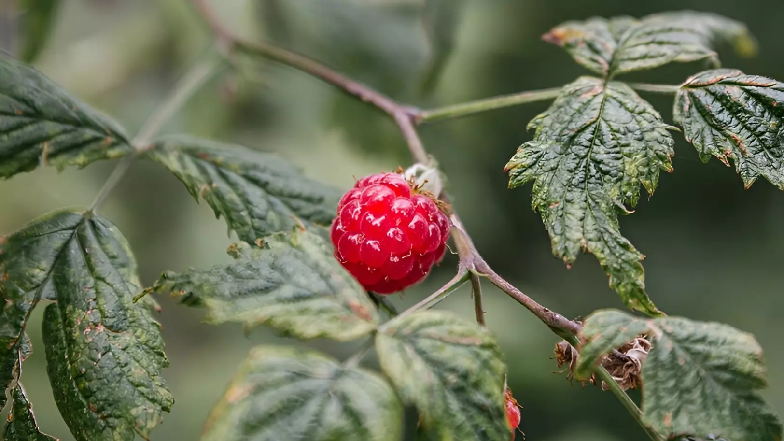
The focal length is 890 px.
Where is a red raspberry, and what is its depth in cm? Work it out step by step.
Location: (388, 234)
Opposite edges: (358, 180), (416, 282)
Size in the image = √((416 - 358)² + (282 - 180)²) = 117 px
Actual size ≈ 1.6 cm
Distance = focal length · actual size / size in the image = 890 · 1.6 / 117 = 12.2 cm
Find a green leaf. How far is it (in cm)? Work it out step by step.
Location: (595, 176)
Opposite edges: (585, 77), (630, 307)
Size in the image = √((630 - 585)² + (307 - 77)²) = 234 px
Actual size ≈ 3.1 cm
Distance = focal length · actual size / size in the image = 890 · 3.1 / 234 = 11.8 cm
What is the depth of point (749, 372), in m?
0.10
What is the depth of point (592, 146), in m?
0.12
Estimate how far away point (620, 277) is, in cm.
11.3
